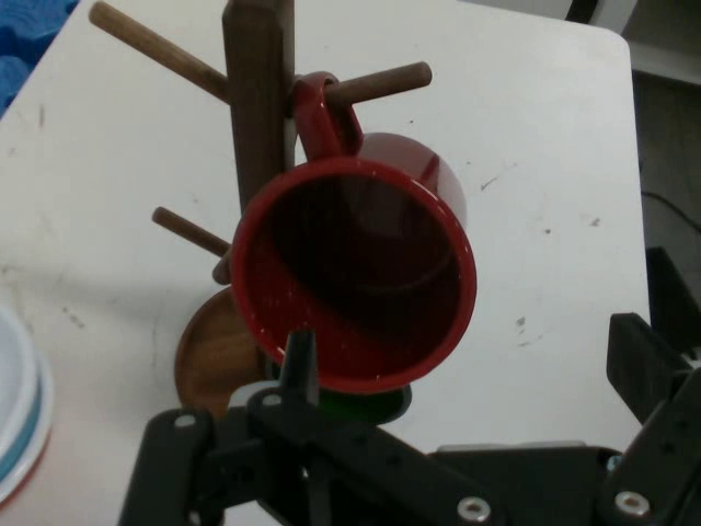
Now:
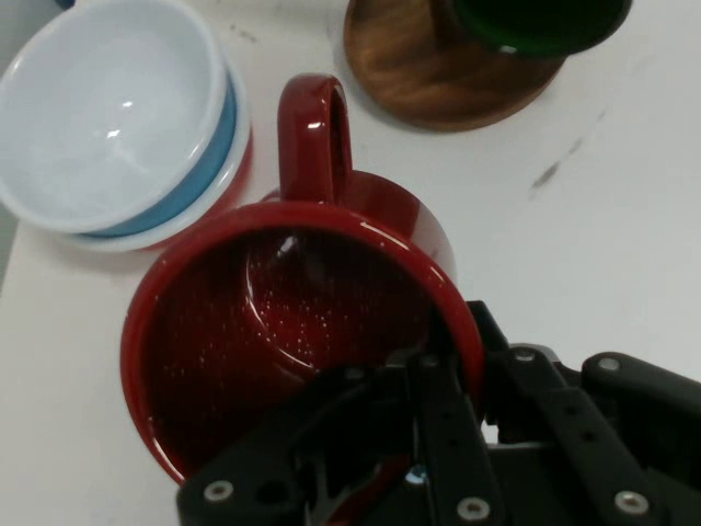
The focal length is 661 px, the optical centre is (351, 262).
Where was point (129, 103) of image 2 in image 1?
out of view
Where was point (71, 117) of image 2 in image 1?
out of view
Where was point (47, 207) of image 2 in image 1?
out of view
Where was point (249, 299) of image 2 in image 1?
out of view
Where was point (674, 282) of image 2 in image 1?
out of view
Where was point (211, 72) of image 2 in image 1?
[23, 388]
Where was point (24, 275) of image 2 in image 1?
out of view
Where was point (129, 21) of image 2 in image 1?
out of view
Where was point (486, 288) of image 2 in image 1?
out of view
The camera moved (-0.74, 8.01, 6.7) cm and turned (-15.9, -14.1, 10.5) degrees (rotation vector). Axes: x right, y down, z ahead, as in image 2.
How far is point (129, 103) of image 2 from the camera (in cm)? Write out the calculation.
Same point in image 1: out of view, so can't triangulate
Estimated depth: about 40.5 cm
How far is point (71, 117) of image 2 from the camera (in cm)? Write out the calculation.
Same point in image 1: out of view, so can't triangulate
Estimated depth: about 39.8 cm
